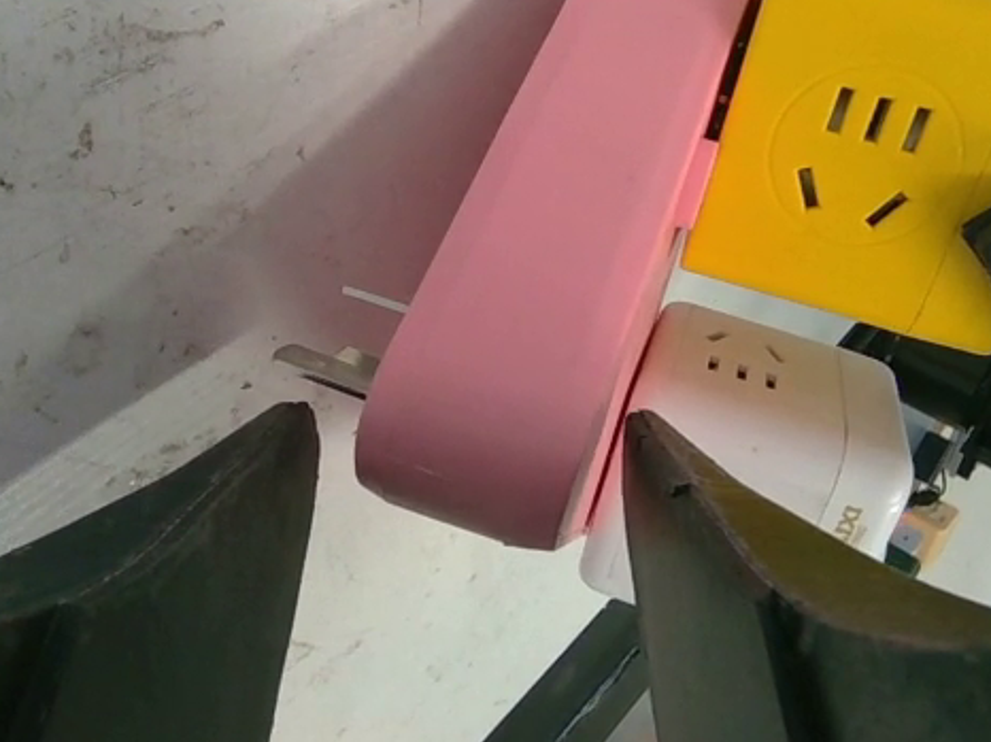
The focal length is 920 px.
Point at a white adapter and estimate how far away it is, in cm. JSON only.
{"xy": [777, 398], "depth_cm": 18.9}
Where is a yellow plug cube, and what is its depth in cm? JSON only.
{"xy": [932, 90], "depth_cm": 14.7}
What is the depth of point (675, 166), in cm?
14.0
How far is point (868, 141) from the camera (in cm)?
15.4
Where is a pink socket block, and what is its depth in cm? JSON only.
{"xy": [500, 383], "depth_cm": 12.3}
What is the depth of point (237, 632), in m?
0.11
